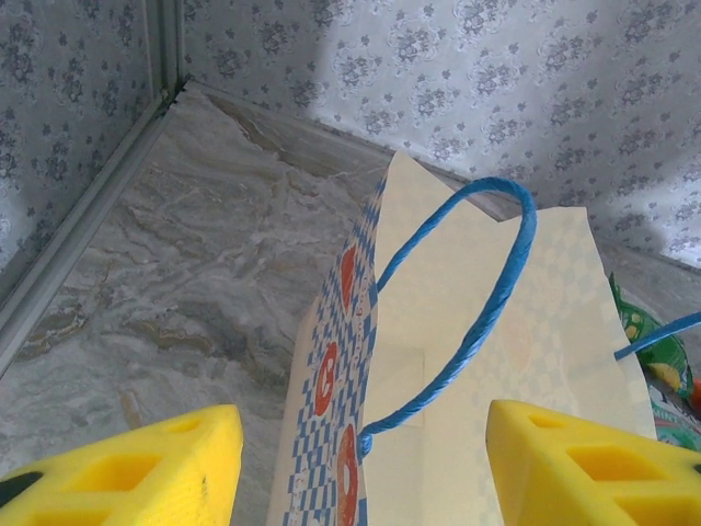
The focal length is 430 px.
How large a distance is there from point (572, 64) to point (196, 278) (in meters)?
0.525

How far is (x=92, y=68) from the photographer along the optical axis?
46.4 centimetres

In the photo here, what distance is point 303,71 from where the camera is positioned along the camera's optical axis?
60.5cm

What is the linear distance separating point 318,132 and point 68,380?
1.486ft

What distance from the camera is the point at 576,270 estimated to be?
0.280 m

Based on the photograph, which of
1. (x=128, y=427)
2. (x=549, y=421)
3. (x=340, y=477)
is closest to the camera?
(x=549, y=421)

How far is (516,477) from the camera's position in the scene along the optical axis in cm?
7.7

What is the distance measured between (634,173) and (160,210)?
67.4 centimetres

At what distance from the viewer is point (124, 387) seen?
39.6 cm

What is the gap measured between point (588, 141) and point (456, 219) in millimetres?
453

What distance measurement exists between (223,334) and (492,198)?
0.474 meters

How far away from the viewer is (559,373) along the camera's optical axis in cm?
28.2

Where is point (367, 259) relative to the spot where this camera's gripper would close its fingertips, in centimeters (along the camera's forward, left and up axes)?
(14.0, -0.5, 3.7)

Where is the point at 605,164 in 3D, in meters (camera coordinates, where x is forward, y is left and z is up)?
(0.645, -0.377, 0.149)

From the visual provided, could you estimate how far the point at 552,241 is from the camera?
30.1 centimetres

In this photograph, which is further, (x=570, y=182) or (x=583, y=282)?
(x=570, y=182)

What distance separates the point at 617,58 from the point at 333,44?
355 mm

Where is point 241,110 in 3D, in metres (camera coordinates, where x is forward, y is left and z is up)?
(0.624, 0.167, 0.223)

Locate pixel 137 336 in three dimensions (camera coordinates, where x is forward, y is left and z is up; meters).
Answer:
(0.422, 0.216, -0.072)

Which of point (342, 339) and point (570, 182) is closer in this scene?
point (342, 339)

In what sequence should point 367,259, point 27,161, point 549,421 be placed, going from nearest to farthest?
point 549,421
point 367,259
point 27,161

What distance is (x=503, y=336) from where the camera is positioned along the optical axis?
0.354 meters

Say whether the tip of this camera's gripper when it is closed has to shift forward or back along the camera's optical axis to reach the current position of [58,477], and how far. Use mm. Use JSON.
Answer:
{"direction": "back", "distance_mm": 31}

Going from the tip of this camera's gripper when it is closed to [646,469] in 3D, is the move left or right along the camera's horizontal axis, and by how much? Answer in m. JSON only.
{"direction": "right", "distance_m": 0.042}

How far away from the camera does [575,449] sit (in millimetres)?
68

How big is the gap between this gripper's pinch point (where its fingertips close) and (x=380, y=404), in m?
0.389

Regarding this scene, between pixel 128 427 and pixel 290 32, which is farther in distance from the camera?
pixel 290 32
